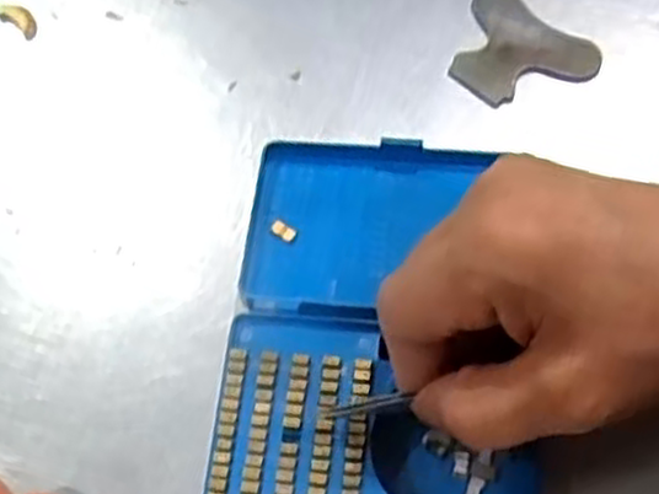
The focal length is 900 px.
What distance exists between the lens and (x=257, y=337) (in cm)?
30.1

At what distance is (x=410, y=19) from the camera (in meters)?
0.388

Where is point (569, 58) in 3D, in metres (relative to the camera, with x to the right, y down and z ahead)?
(0.097, -0.075, 0.372)

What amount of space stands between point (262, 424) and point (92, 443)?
0.216ft

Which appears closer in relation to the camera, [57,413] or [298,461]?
[298,461]

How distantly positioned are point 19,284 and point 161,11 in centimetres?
13.5

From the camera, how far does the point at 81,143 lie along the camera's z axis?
14.45 inches

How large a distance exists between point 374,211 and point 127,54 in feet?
0.427

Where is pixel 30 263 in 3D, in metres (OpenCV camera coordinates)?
(-0.112, 0.007, 0.344)

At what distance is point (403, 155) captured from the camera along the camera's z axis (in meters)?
0.347

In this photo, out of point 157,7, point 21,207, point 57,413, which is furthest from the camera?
point 157,7

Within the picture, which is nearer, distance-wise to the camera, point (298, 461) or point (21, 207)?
point (298, 461)

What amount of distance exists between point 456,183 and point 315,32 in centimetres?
9.7

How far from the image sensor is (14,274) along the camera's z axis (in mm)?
343

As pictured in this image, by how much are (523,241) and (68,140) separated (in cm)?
21.5

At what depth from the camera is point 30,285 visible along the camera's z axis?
0.340m

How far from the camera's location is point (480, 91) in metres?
0.371

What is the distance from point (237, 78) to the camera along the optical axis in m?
0.382

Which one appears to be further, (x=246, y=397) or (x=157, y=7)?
(x=157, y=7)

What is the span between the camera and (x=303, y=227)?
33.7cm

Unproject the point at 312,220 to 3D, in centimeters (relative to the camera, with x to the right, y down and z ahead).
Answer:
(-0.6, -0.9, 33.8)

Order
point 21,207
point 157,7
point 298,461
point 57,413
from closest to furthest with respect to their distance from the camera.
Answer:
point 298,461 < point 57,413 < point 21,207 < point 157,7

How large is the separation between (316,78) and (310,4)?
41 mm
